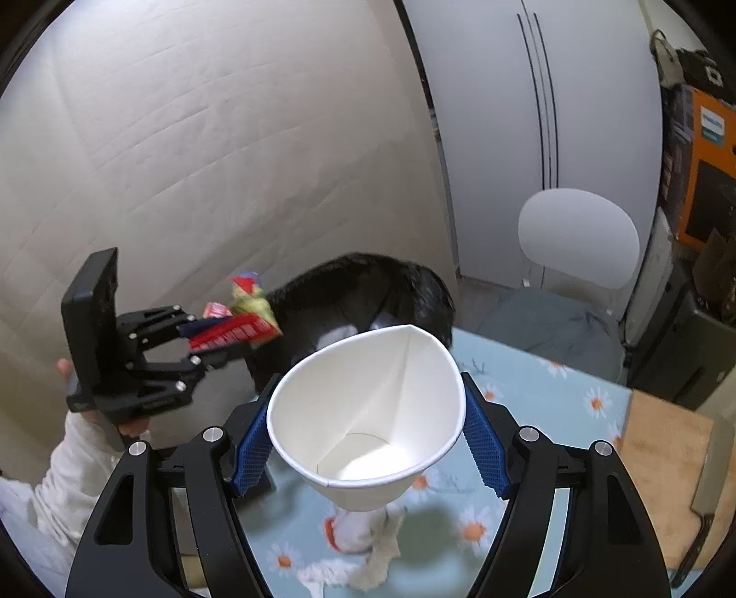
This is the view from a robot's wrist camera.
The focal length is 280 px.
[request] distance camera the white paper cup at (368, 404)
In centimetres, please. Answer in a sentence.
[reply] It's 13.0 centimeters away.
[request] what depth is the bin at (368, 284) at
In centimetres, please. Tell me briefly.
[reply] Depth: 44.3 centimeters.
[request] How far does the white chair at (579, 234) lie from the point of view of this shot? In centimetres, please. Tell me briefly.
[reply] About 63.2 centimeters.
[request] What distance is the surface at (574, 254) from the camera at? In centimetres, please. Answer in a sentence.
[reply] The depth is 67.6 centimeters.
[request] Looking at this photo, what's the depth of the surface at (329, 91)? In centimetres, please. Tell me briefly.
[reply] Looks like 49.9 centimeters.
[request] Is the surface at (567, 414) less than 60 centimeters away from where the picture was taken?
[reply] Yes.
[request] Between the surface at (586, 453) and the surface at (433, 117), what's closest to the camera? Answer in a sentence.
[reply] I'd say the surface at (586, 453).
[request] Give the depth of the surface at (256, 138) relative to the camera. In centimetres, please. Answer in a sentence.
[reply] It's roughly 42.4 centimeters from the lens.
